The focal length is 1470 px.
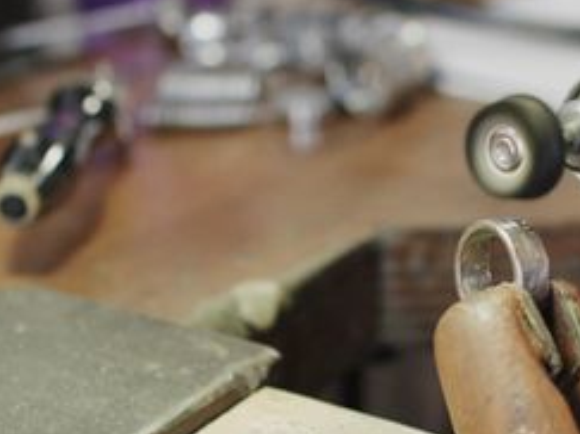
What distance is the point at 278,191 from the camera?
638 millimetres

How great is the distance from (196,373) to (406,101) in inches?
13.9

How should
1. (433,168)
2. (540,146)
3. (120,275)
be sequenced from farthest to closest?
1. (433,168)
2. (120,275)
3. (540,146)

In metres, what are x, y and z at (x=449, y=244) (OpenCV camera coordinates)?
(0.06, 0.01, 0.59)

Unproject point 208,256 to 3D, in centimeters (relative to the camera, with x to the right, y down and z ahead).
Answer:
(-3, 2, 57)

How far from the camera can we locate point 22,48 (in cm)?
85

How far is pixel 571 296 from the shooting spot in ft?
1.20

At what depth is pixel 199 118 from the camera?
73 centimetres

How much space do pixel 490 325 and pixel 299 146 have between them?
1.19 feet

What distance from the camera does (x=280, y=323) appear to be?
0.53m

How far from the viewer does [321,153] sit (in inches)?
27.1

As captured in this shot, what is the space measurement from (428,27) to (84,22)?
209 mm

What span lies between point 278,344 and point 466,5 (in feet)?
1.35

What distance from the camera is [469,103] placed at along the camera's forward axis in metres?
0.76

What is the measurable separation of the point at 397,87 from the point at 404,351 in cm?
14

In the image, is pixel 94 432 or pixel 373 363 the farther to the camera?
pixel 373 363

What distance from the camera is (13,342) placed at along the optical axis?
1.50ft

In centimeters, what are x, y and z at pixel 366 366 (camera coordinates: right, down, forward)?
(3, 7, 67)

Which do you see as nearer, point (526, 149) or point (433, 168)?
point (526, 149)

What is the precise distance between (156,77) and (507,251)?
0.49 meters

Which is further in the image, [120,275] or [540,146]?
[120,275]

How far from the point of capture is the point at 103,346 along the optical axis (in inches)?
17.8

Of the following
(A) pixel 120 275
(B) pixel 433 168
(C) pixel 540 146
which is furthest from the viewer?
(B) pixel 433 168
